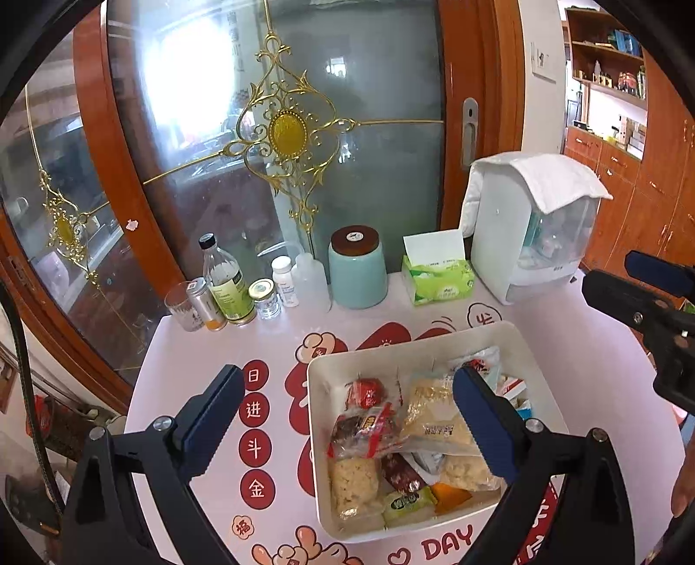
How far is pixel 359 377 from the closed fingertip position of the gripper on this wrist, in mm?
275

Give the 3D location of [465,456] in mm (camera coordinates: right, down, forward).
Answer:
(139, 188, 247)

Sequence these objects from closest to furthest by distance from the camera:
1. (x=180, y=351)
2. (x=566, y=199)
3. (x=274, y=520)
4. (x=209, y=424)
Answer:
(x=209, y=424), (x=274, y=520), (x=566, y=199), (x=180, y=351)

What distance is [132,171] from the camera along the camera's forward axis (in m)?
0.339

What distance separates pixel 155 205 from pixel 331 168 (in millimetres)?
360

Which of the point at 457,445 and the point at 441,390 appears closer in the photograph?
the point at 457,445

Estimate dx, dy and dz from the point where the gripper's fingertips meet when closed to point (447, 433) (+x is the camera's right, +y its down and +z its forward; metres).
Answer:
(0.126, 0.137, 0.152)

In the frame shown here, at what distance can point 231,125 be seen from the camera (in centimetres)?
35.7

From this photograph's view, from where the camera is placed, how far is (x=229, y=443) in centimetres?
34.4

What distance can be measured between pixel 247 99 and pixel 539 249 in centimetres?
57.8

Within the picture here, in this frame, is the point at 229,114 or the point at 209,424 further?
the point at 229,114

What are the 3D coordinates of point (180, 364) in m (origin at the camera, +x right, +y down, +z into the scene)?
(-0.338, 0.144, 0.460)

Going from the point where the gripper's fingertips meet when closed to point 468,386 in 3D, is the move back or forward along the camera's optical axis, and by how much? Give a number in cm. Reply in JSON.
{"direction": "back", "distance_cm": 3.5}

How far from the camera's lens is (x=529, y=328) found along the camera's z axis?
0.435m

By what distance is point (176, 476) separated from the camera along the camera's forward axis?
0.045 meters

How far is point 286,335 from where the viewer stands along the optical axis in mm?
496

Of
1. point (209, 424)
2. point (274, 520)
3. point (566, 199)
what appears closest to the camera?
point (209, 424)

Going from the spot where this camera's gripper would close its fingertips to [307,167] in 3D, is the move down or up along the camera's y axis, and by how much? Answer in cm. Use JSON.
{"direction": "up", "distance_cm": 26.3}

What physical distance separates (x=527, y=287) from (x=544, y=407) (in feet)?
0.870

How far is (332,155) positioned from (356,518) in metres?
0.555

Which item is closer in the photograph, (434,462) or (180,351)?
(434,462)

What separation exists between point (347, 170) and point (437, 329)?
1.106ft

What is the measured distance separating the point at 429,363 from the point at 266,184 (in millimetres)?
417

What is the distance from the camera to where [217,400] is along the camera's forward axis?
8.3 cm

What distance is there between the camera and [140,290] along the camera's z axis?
132.0 centimetres

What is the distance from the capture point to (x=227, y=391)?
3.59 inches

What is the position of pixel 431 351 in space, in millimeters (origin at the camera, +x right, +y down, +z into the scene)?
(125, 83, 371)
